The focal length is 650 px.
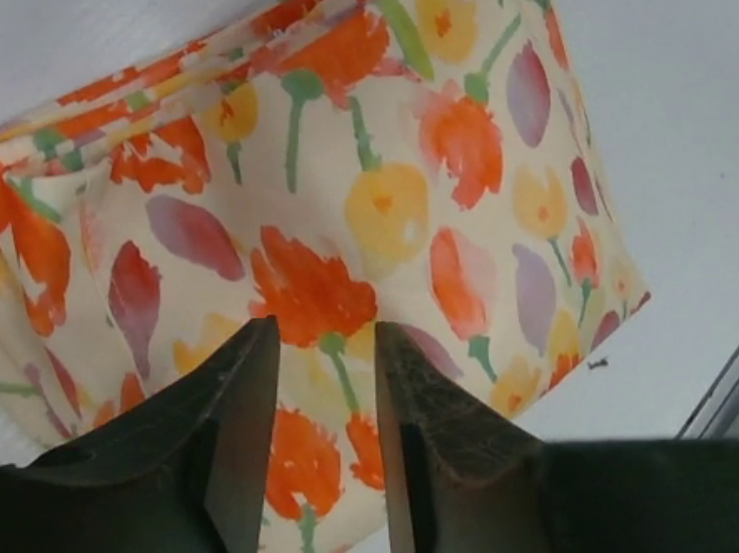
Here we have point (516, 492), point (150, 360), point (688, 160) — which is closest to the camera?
point (516, 492)

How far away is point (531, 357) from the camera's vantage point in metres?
0.231

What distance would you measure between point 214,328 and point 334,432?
51 mm

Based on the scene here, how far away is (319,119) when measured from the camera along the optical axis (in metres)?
0.181

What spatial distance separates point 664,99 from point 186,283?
0.235 meters

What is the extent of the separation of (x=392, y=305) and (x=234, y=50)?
3.80 inches

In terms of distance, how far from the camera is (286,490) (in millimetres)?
206

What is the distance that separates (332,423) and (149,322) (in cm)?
6.7

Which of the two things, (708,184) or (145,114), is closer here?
(145,114)

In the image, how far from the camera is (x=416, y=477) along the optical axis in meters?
0.063

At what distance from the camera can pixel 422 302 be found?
0.679 feet

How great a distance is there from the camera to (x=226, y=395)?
96mm

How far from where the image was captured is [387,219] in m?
0.196

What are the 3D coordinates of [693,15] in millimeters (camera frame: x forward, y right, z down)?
(302, 150, -121)

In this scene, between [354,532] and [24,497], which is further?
[354,532]

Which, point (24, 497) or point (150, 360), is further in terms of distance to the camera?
point (150, 360)

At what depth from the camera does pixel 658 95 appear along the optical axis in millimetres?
300

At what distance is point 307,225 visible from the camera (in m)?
0.195

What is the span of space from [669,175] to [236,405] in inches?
10.83

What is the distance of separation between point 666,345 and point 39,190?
28.7cm

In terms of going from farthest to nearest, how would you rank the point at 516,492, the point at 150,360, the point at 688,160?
the point at 688,160 → the point at 150,360 → the point at 516,492

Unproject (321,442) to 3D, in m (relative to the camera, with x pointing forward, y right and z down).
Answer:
(0.210, -0.016, 0.053)

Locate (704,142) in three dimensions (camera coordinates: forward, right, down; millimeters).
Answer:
(317, 162, -65)
